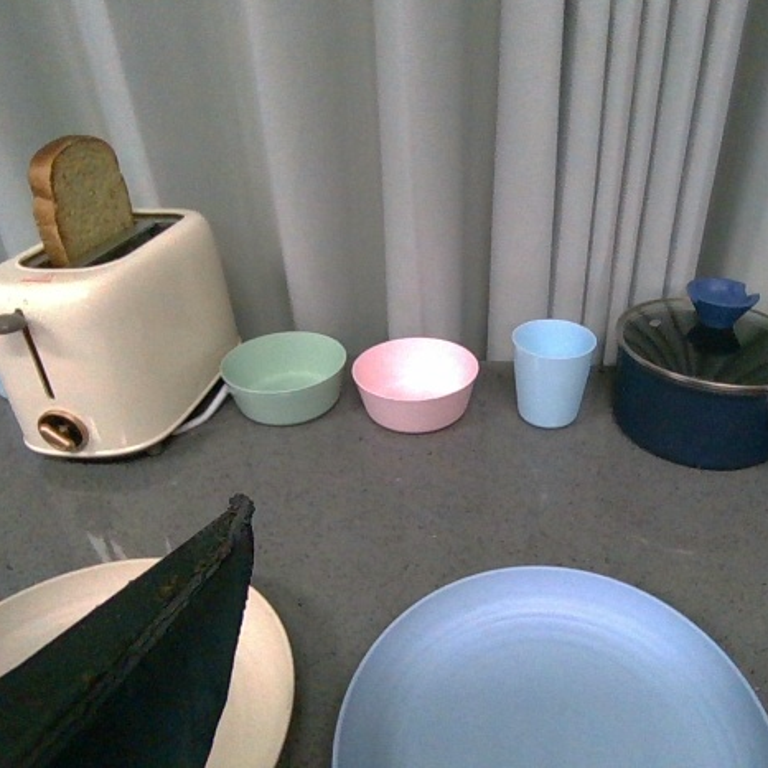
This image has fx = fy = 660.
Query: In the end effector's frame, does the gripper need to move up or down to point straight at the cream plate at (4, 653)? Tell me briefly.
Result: Go down.
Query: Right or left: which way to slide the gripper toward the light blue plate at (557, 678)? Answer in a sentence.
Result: Relative to my fingers, the light blue plate at (557, 678) is on my right.
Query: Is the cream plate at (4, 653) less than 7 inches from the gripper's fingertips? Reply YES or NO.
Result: NO
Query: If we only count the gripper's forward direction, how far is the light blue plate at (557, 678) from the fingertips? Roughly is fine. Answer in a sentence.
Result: In the gripper's forward direction, the gap from the tips to the light blue plate at (557, 678) measures 7 inches.
